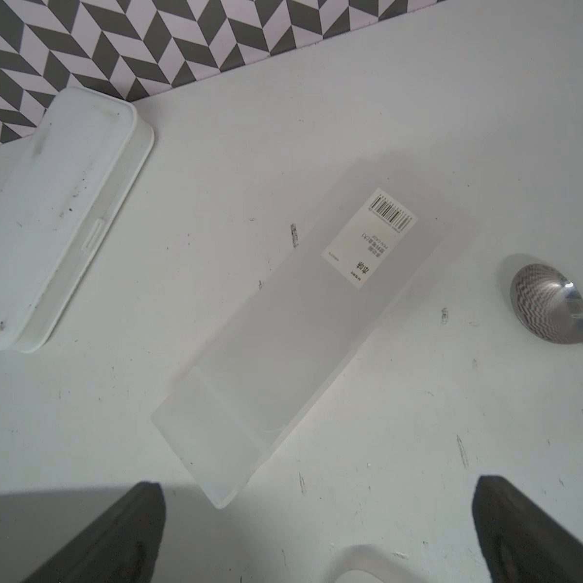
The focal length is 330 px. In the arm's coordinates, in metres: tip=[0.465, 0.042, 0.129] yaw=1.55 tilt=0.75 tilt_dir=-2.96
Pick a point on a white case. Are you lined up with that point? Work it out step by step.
White case: at (22, 264)
Going straight down, the gripper lands at: (326, 437)
Gap right in the image ≈ -0.224 m
Gap up in the image ≈ 0.112 m
Image right, in the arm's axes = (cos(yaw), sin(yaw)) = (cos(1.55), sin(1.55)) = (0.021, 1.000)
Image up, in the arm's axes = (-sin(yaw), cos(yaw)) = (-1.000, 0.021)
Move = gap right × image right + gap up × image up = -0.224 × (0.021, 1.000) + 0.112 × (-1.000, 0.021) = (-0.117, -0.222) m
Target = tip + move = (0.465, 0.042) + (-0.117, -0.222) = (0.348, -0.180) m
Distance to move = √((-0.117)² + (-0.222)²) = 0.251 m
Lined up (within 0.02 m)? 0.251 ≥ 0.02, so no
